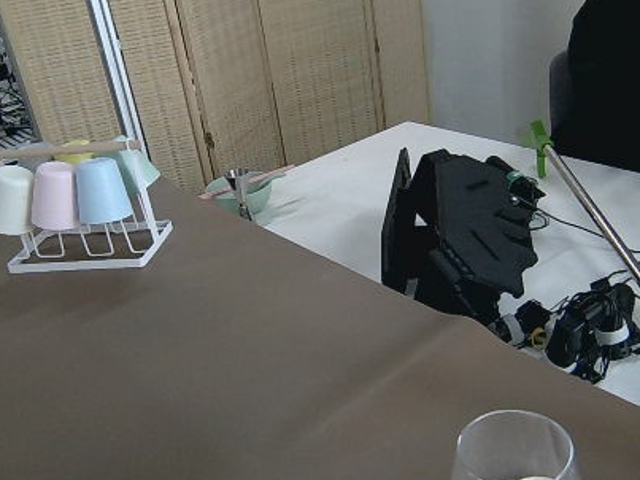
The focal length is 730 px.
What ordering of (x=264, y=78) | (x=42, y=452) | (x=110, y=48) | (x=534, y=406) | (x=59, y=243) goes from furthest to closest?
(x=264, y=78), (x=110, y=48), (x=59, y=243), (x=42, y=452), (x=534, y=406)

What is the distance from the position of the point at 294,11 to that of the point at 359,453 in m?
1.775

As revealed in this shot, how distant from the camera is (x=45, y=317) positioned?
3.321 feet

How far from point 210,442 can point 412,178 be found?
535 millimetres

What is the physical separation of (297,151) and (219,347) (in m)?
1.567

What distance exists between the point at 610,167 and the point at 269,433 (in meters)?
0.989

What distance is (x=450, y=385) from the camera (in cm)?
75.9

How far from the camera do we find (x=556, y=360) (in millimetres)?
846

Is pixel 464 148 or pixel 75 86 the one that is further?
pixel 75 86

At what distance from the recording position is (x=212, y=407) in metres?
0.787

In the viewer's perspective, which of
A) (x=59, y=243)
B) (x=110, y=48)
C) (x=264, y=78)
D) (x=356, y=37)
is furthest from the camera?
(x=356, y=37)

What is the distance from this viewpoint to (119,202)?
1.086 metres

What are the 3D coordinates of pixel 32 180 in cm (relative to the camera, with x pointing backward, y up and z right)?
(-108.1, 8.6, -41.8)

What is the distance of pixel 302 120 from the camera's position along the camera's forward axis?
2370 mm

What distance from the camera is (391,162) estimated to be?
160.4 cm

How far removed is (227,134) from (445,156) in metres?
1.085

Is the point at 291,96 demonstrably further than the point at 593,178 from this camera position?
Yes

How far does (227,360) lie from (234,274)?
207mm

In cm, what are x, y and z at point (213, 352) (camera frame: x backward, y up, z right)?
(-87.8, -13.4, -12.7)

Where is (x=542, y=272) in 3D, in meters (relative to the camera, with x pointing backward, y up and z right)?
(-1.125, -0.050, 0.343)

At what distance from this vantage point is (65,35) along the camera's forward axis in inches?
70.01

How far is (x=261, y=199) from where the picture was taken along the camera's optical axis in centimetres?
145.1
